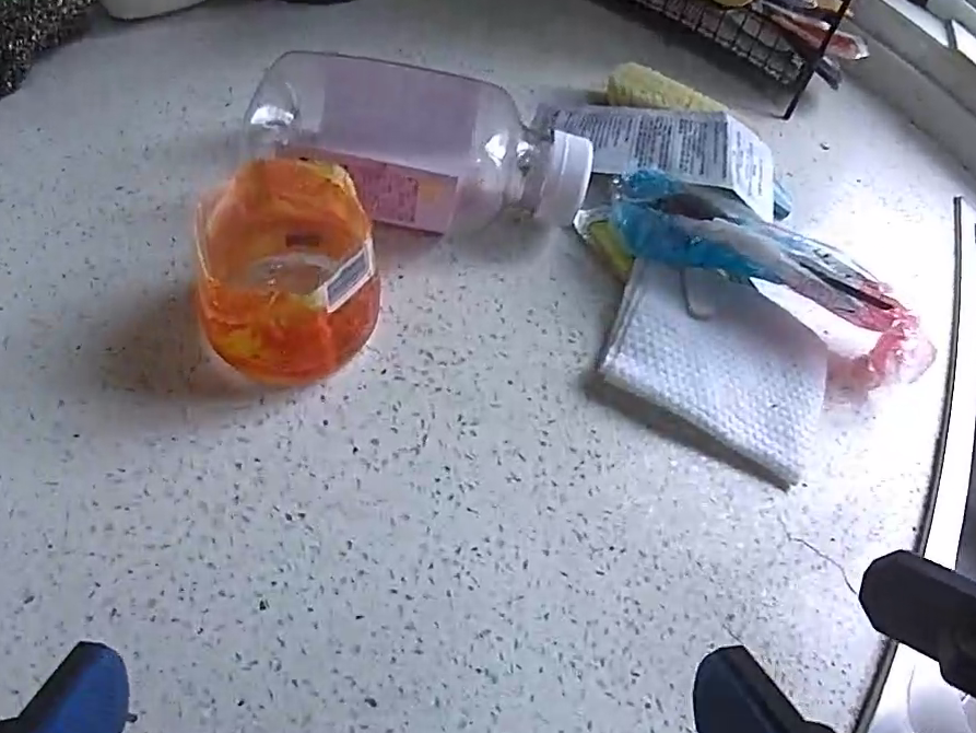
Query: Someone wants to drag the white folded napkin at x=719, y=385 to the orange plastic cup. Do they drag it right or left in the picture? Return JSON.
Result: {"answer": "left"}
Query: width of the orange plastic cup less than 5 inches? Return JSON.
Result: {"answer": true}
